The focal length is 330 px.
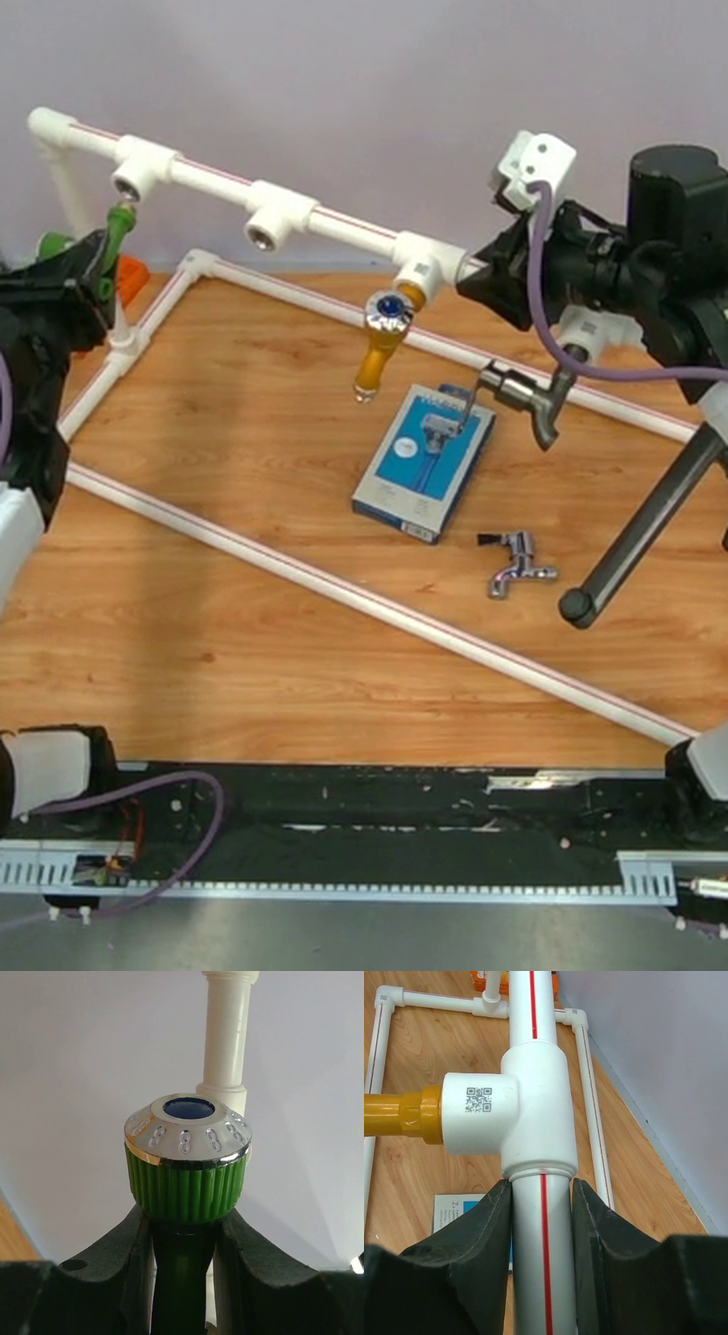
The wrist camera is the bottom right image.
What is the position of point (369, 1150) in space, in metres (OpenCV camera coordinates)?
(-0.261, -0.004, 0.477)

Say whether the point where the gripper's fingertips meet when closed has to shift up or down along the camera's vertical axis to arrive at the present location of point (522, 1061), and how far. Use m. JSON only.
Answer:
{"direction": "up", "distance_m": 0.058}

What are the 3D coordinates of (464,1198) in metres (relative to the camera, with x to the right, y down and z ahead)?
(-0.120, 0.067, 0.478)

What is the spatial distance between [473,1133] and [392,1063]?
1.704 feet

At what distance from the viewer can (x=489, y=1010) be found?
62.6 cm

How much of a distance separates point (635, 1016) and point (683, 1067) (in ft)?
0.448

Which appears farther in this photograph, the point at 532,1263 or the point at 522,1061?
the point at 522,1061

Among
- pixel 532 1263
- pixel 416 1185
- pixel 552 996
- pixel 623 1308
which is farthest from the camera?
pixel 416 1185

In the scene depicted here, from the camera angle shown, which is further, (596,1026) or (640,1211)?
(596,1026)

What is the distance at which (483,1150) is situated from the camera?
0.453ft

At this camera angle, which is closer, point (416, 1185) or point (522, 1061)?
point (522, 1061)

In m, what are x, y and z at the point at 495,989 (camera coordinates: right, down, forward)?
(-0.094, -0.304, 0.599)

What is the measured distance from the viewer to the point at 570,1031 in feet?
2.270

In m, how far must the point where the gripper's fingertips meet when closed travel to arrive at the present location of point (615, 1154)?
0.475

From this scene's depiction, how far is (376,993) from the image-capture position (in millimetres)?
586

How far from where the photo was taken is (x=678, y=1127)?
602 millimetres

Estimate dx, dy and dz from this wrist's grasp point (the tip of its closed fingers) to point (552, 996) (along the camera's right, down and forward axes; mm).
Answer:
(11, -100, 23)

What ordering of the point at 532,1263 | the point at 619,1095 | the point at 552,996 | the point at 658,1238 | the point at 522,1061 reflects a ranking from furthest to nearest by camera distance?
the point at 619,1095
the point at 658,1238
the point at 552,996
the point at 522,1061
the point at 532,1263

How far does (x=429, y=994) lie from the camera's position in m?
0.613

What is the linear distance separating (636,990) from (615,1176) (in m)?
0.331

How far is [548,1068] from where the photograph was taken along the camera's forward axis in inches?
5.73

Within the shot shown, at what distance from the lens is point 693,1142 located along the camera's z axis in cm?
58.2

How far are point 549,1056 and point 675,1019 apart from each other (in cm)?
46.3

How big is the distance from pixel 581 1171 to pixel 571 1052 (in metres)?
0.259

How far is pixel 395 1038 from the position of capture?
23.08 inches

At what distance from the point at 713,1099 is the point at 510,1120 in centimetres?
48.2

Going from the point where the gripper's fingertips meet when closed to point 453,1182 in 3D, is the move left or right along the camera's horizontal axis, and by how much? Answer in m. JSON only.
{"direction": "left", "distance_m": 0.139}
